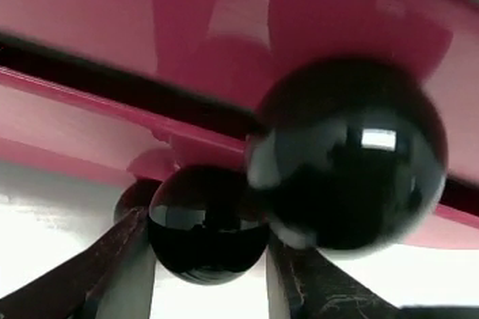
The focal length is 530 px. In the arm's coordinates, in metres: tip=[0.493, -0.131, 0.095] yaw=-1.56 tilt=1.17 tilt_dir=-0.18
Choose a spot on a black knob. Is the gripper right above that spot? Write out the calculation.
Black knob: pixel (346, 163)
Spot straight below the gripper: (210, 222)
Offset right in the picture ≈ -0.011 m (measured parallel to the ground, though from here the point appears right of the landing spot)
Offset up in the picture ≈ -0.002 m
Picture right, in the arm's axes = (cos(yaw), sin(yaw)) = (cos(-1.56), sin(-1.56)) = (0.011, -1.000)
Picture up, in the arm's axes = (-sin(yaw), cos(yaw)) = (1.000, 0.011)
Move = offset right · picture right + offset up · picture up = -0.011 · (0.011, -1.000) + (-0.002) · (1.000, 0.011) = (-0.002, 0.011) m
New position = tip + move = (0.493, -0.131) + (-0.002, 0.011) = (0.491, -0.120) m
Distance to move = √((-0.002)² + 0.011²) = 0.011 m
Lined up (within 0.02 m)? 0.011 < 0.02, so yes
